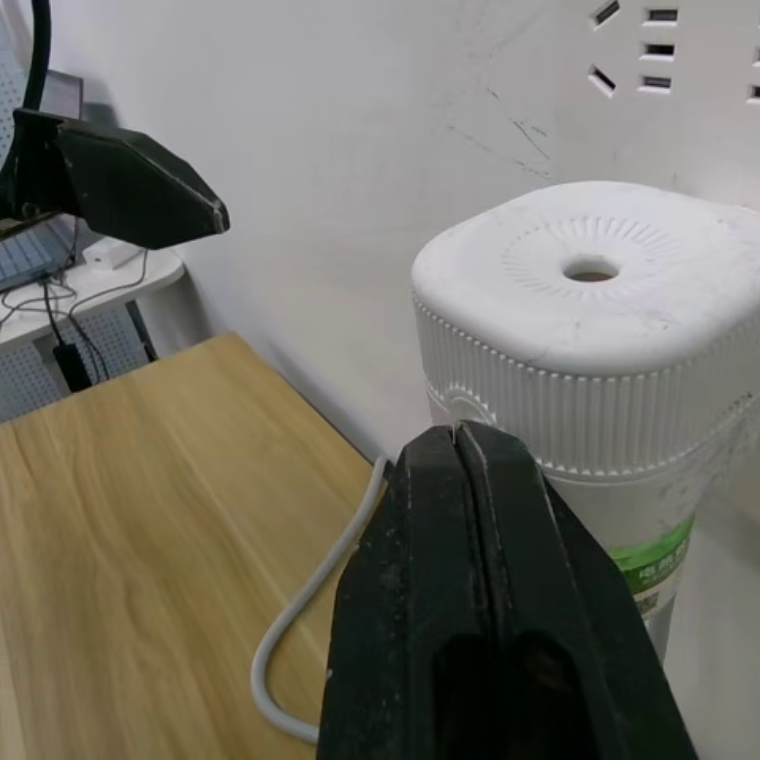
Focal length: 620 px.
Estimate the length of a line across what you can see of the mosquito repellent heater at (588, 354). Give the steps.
Physical size ≈ 7.0 cm
Endpoints: (415, 262), (752, 443)
Size in the image = √((752 − 415)² + (443 − 262)²) = 383 px
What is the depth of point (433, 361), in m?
0.113
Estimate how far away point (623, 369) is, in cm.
8.5
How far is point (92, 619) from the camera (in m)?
0.370
